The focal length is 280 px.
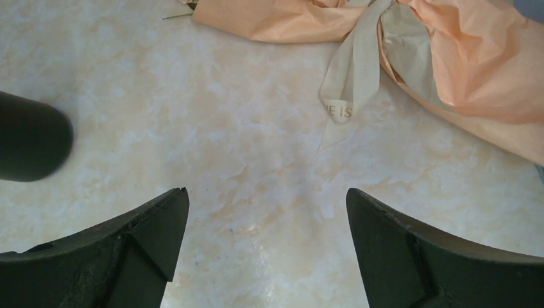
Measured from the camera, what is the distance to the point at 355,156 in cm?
29.5

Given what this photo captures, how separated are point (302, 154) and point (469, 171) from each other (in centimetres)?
16.9

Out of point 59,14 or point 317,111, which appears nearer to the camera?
point 317,111

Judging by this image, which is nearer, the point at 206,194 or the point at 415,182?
the point at 415,182

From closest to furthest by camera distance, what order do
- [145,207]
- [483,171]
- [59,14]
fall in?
1. [145,207]
2. [483,171]
3. [59,14]

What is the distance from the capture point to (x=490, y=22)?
0.246 m

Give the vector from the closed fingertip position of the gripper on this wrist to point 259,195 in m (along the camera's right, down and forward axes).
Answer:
(-0.010, 0.022, 0.154)

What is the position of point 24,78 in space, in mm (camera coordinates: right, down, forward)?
(-333, -104, 369)

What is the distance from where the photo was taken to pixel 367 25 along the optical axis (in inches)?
10.39

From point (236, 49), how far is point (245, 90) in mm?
54

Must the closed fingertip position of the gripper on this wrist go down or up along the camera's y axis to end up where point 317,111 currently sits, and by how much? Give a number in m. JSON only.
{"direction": "up", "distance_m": 0.069}

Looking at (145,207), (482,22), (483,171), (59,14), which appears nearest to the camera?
(145,207)

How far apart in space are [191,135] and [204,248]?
129 mm

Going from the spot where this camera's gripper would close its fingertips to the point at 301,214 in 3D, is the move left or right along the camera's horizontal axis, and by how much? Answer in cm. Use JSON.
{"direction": "right", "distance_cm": 3.5}

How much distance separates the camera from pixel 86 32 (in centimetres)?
36.7

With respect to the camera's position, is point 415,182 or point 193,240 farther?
point 193,240

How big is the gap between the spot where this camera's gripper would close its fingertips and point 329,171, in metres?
0.161

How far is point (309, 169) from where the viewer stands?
30.0 cm

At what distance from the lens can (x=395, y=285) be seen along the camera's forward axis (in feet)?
0.299

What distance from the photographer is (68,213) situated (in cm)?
33.0

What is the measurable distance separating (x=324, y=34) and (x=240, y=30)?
92 millimetres

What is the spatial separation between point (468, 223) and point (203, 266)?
27.5 cm

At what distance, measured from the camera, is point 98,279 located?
7.3 cm

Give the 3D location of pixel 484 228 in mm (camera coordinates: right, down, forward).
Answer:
(207, 70, 267)

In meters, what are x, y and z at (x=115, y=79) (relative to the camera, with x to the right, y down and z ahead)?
(-0.200, -0.097, 0.350)

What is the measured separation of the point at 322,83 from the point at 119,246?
27.2 centimetres

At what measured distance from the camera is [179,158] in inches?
12.67
